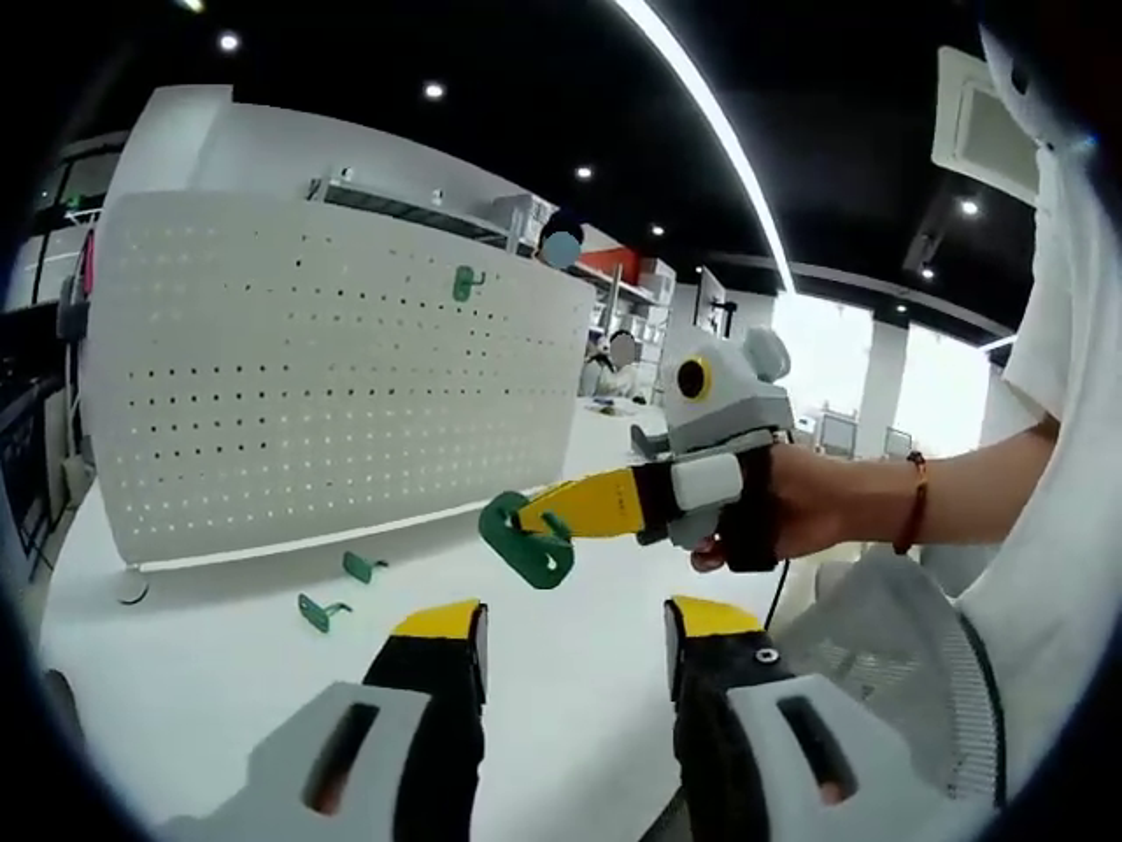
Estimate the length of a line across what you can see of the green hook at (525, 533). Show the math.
Actual size ~ 4.3 cm
Endpoints: (492, 500), (567, 576)
Size in pixels = sqrt((567 - 492)**2 + (576 - 500)**2) = 107 px
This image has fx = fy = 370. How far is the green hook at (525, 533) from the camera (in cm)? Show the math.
Distance from the camera = focal length * actual size / size in pixels = 370 * 4.3 / 107 = 14.9 cm
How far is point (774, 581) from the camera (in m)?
0.449
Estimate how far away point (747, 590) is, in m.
0.425
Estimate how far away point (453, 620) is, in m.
0.091
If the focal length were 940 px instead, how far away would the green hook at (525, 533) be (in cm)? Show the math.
Distance from the camera = focal length * actual size / size in pixels = 940 * 4.3 / 107 = 37.8 cm
